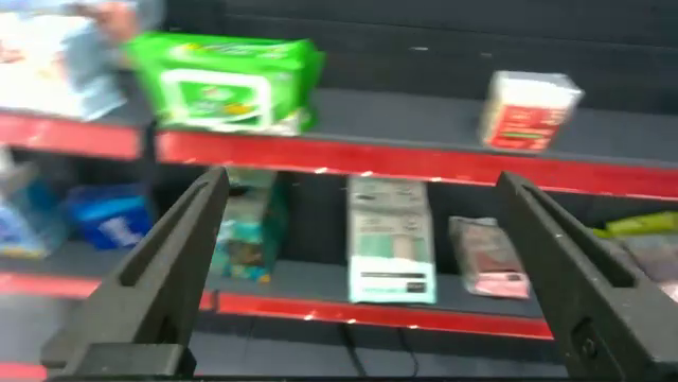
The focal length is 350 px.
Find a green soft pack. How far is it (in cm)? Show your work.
Location: (225, 82)
Opposite edges: (141, 80), (314, 88)
Apparent size = sqrt((314 - 141)^2 + (88 - 80)^2) = 173 px
Physical size: about 19.6 cm
Depth = focal length * physical size / apparent size = 350 * 19.6 / 173 = 39.7 cm
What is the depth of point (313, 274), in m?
0.75
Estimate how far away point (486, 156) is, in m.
0.45
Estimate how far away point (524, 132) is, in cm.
43.2
